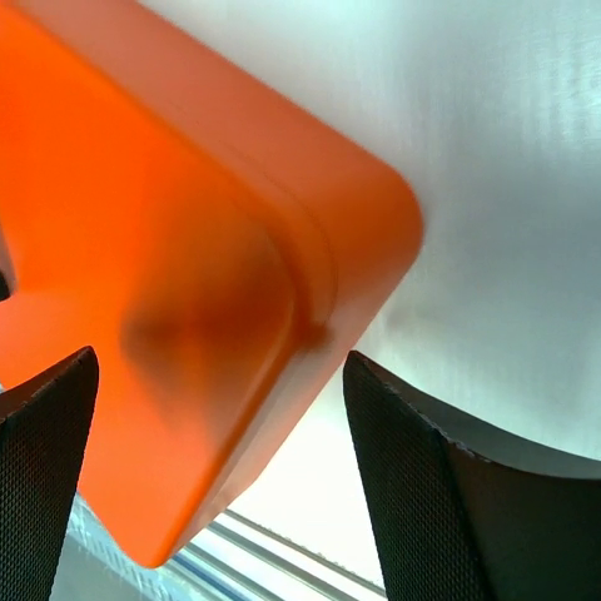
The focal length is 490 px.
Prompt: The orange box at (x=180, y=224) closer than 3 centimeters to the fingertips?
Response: No.

